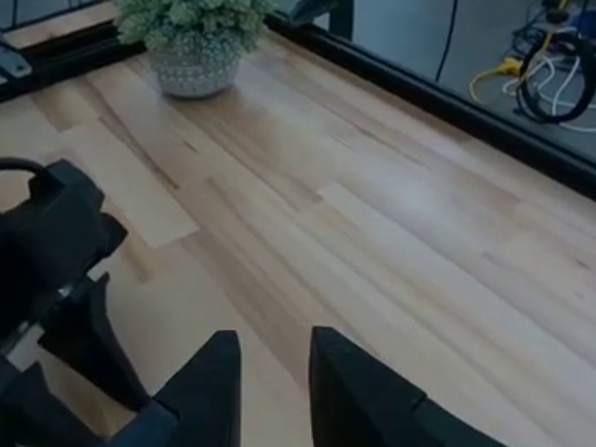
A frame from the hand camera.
which nearer the surface at (552,441) or the surface at (53,75):
The surface at (552,441).
the surface at (80,307) distance to camera:
292 mm.
line length the surface at (398,363) to the surface at (80,307):
188 mm.
the surface at (586,391) distance from the surface at (151,21):
432 mm.
greater camera distance (the surface at (151,21), the surface at (508,82)):
The surface at (508,82).
distance camera to the surface at (586,391):
327 mm.
the surface at (398,363) observed depth:
335 mm.
est. distance the surface at (53,75) to the surface at (552,441):
569 mm.
